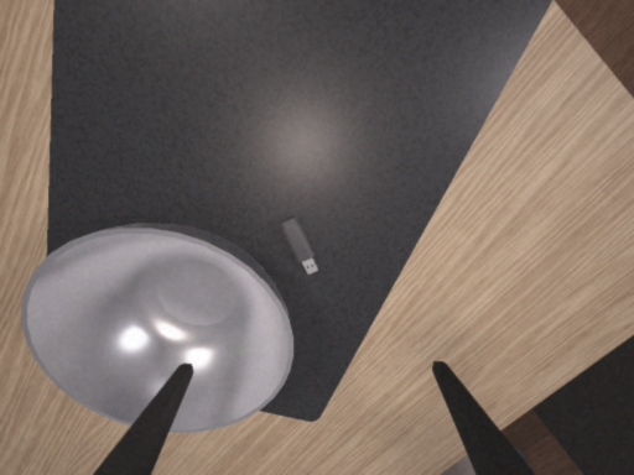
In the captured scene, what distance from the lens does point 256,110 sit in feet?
0.573

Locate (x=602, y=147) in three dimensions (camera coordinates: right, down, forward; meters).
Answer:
(0.193, -0.061, 0.192)

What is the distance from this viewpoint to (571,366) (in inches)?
10.71

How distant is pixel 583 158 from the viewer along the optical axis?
19.5cm

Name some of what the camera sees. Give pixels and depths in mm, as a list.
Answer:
- bowl [159,322]: 225 mm
- plug [299,243]: 198 mm

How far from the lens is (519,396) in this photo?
0.286m

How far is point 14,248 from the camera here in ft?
0.668

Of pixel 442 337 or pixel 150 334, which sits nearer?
pixel 150 334

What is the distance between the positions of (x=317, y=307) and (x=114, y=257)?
0.147 metres

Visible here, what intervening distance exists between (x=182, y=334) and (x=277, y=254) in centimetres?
10.5

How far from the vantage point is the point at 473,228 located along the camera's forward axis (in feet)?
0.695

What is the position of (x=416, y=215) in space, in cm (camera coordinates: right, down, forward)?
(7.2, -1.6, 20.5)

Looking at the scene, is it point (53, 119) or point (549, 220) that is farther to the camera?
point (549, 220)

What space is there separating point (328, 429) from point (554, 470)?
2.108 meters

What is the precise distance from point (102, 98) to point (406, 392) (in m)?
0.336

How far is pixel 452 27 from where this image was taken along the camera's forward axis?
0.162m

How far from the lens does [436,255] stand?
0.220 meters

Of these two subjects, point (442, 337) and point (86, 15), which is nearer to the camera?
point (86, 15)
